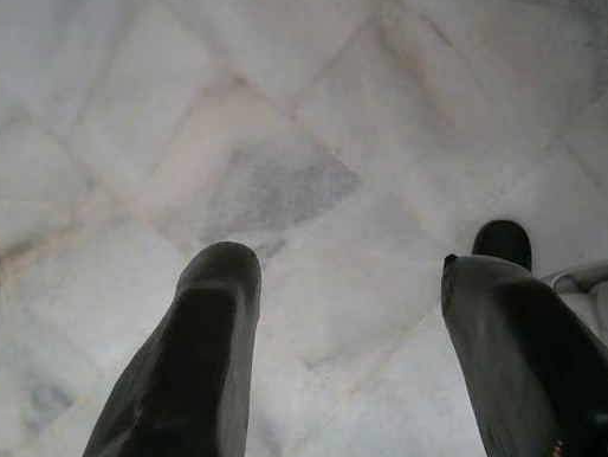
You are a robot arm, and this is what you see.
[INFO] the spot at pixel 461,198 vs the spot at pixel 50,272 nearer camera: The spot at pixel 461,198.
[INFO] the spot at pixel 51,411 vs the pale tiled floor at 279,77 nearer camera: The pale tiled floor at 279,77.
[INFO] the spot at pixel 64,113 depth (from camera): 76.2 centimetres.
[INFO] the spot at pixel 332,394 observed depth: 68.7 centimetres.
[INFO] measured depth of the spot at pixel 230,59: 69.2 centimetres.
